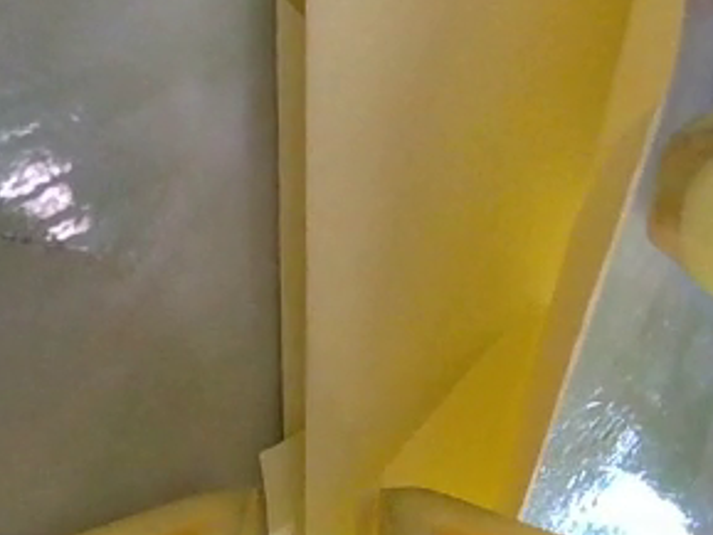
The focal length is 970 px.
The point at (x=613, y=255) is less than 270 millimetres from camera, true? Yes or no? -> yes
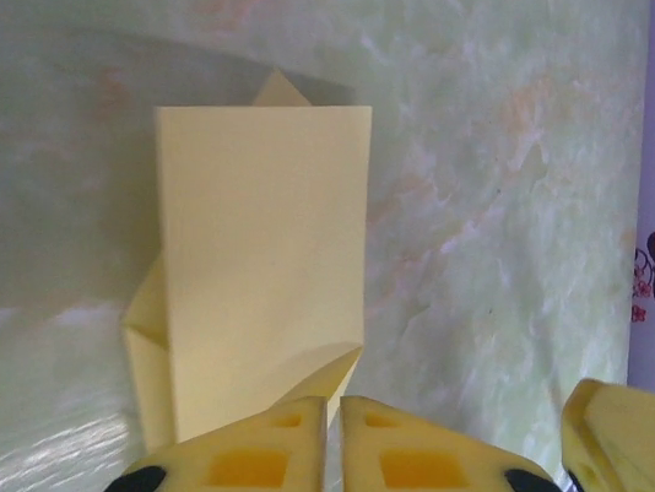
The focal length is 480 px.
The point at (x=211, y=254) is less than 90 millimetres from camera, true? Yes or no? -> no
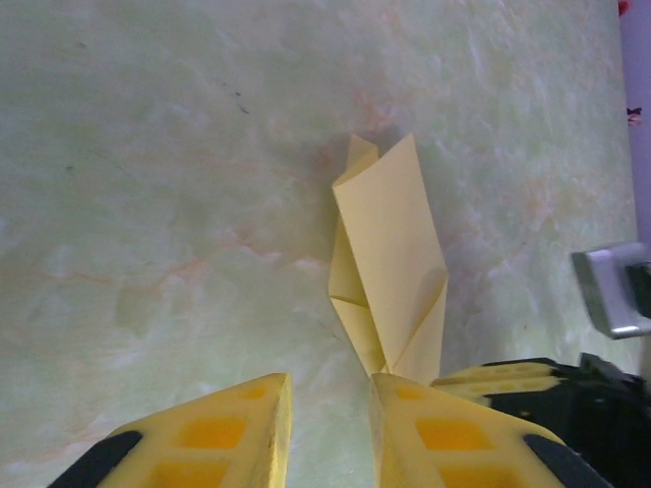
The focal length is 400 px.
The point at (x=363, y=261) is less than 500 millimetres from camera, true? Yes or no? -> yes
